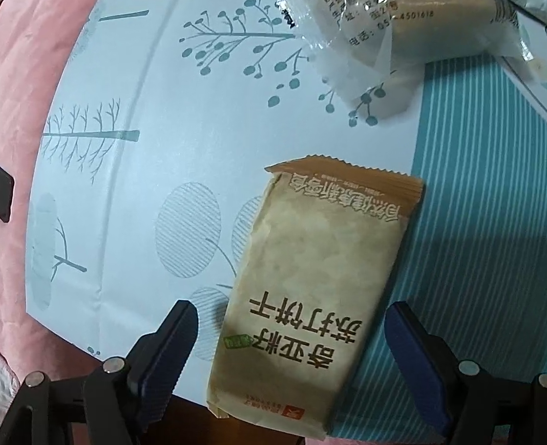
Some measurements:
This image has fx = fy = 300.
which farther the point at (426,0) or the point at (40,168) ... The point at (40,168).
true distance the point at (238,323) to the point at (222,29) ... 0.149 m.
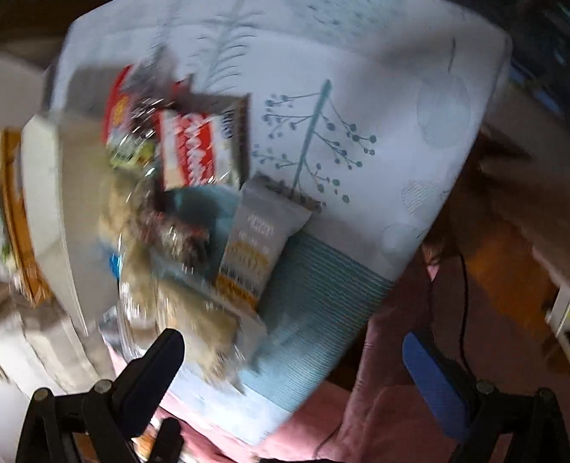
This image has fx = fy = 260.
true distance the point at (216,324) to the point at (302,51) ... 0.223 m.
